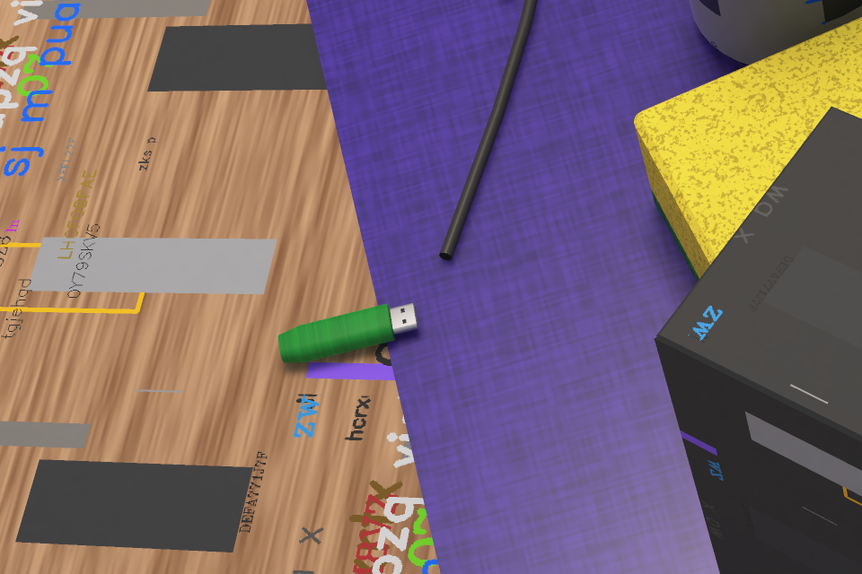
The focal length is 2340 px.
Input: Along the viewing direction, how far away is point (806,35), in centimeters? Just the number.
Output: 63.6
Input: Determine whether the plug at pixel (346,333) is located at a distance greater than 150 cm from the camera. Yes or no?
Output: no
Input: Checking: how far is point (665,311) from my camera right now, in centimeters? Just the number.
Output: 62.0
Input: If you measured from the camera, would point (716,142) or point (739,369) be closer?
Output: point (739,369)
Input: Range to point (612,477), in centimeters? Just the number.
Output: 59.6
Input: Depth of point (705,3) from the viewer, in centimeters? Just the number.
Output: 64.4
